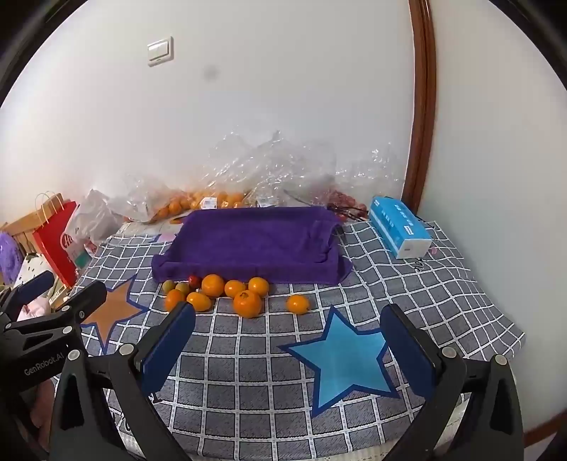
Which would turn out longer in real life, the blue-and-white tissue pack or the small orange at (247,303)?
blue-and-white tissue pack
To get the small orange at (247,303) onto the blue-and-white tissue pack, is the required image direction down or up?
up
I need the blue-and-white tissue pack at the purple towel at (282,245). Do I move it left or right in the picture?
left
